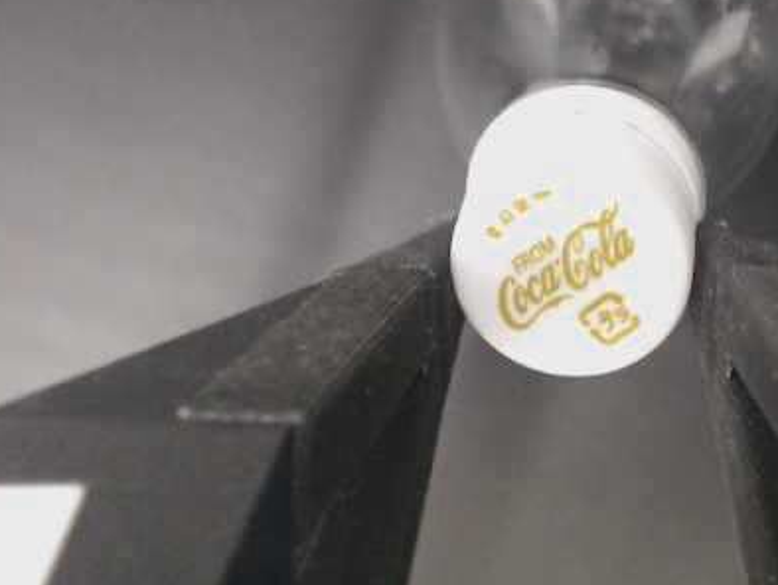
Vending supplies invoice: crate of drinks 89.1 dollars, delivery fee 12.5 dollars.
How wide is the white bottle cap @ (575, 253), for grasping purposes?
My estimate is 1.0 in.

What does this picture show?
A white bottle cap with gold Coca-Cola lettering, on a clear bottle, sits between dark gripper jaws over a blurry grey surface.

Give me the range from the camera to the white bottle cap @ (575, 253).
I'd estimate 5.5 in.

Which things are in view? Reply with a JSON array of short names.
["white bottle cap", "clear bottle", "dark gripper jaws", "grey surface"]

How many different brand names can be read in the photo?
Just one

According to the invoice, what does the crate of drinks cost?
89.1 dollars

